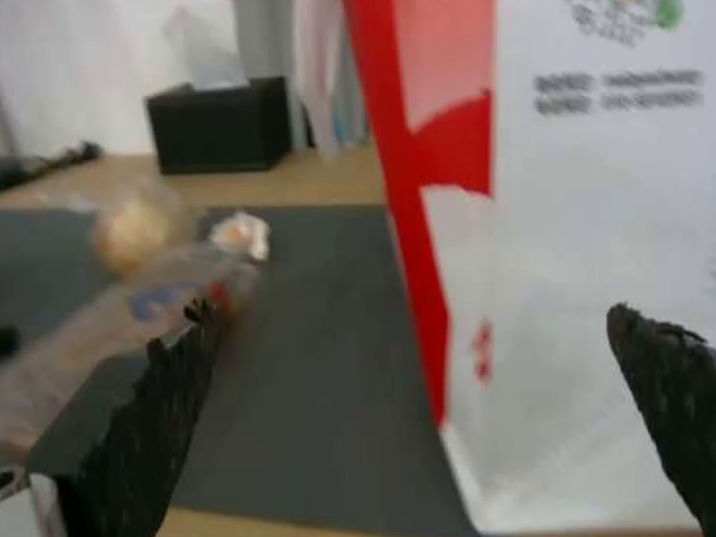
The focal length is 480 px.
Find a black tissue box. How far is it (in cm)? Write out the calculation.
Pixel: (222, 130)
Edges: (152, 133), (288, 121)
Span in the image = √((288 - 152)² + (133 - 121)²) = 137 px
True span ≈ 22.5 cm
Distance from the camera = focal length × true span / span in the image = 480 × 22.5 / 137 = 78.8 cm
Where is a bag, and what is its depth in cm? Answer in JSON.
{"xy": [600, 140], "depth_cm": 17.5}
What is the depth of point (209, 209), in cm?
63.5
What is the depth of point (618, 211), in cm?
18.1
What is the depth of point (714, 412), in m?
0.088
